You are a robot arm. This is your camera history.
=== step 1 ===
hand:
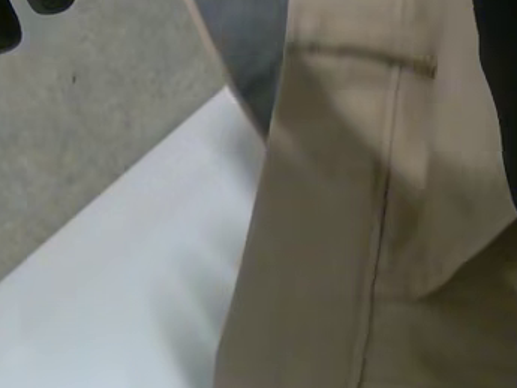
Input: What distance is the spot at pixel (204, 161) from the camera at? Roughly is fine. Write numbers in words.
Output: forty-five centimetres
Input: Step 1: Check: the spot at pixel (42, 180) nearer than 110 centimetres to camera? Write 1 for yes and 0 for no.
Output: 1
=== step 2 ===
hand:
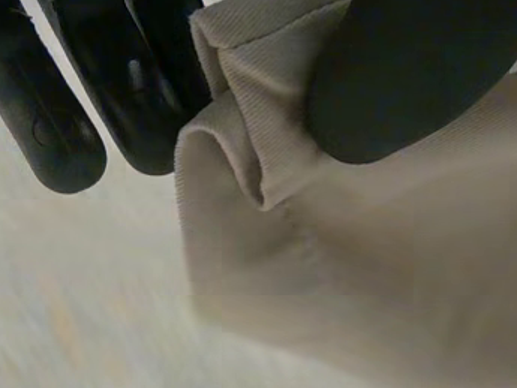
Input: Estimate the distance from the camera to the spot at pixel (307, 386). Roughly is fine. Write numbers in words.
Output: fifty-nine centimetres
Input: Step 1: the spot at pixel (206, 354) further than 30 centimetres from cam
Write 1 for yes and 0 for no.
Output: 0
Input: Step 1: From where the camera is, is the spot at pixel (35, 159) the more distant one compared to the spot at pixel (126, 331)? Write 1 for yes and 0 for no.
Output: 1
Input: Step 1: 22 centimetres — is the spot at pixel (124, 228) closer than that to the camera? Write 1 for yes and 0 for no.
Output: 0
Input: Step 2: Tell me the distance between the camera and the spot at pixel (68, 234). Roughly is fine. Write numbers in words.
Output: sixty-four centimetres
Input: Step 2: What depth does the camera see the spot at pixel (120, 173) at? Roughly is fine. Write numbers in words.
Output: sixty-seven centimetres
